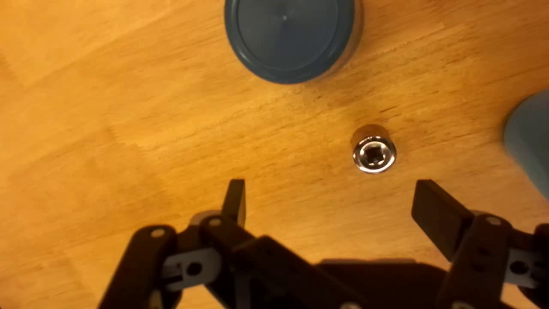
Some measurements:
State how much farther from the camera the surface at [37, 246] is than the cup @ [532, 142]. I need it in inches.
6.3 inches, approximately.
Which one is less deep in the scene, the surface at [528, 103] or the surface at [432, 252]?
Closer: the surface at [528, 103]
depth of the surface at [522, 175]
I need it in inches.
Roughly 8.5 inches from the viewpoint.
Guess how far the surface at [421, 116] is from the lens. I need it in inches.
It's roughly 8.5 inches from the lens.
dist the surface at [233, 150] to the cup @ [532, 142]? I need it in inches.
About 7.6 inches, straight-line.
